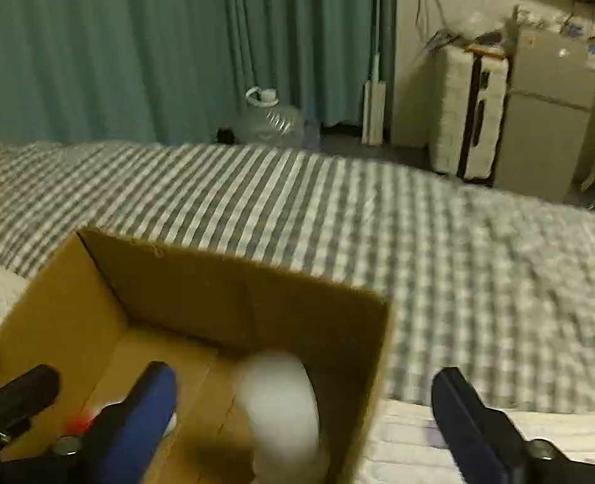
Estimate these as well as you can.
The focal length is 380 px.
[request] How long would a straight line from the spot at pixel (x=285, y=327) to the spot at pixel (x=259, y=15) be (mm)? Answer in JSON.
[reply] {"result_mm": 2123}
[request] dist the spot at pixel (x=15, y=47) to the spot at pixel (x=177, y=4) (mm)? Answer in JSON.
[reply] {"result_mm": 867}
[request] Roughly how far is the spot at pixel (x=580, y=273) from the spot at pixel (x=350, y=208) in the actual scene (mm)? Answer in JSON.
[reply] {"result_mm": 247}
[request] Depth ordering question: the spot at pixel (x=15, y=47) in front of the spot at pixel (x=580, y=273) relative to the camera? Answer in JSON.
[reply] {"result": false}
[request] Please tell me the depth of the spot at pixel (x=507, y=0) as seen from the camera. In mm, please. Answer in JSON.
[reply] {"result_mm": 1367}
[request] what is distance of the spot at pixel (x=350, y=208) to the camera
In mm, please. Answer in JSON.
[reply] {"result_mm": 379}
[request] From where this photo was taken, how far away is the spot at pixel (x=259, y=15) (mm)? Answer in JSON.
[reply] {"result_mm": 1880}
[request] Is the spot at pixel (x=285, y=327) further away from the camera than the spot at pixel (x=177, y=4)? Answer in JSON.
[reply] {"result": false}
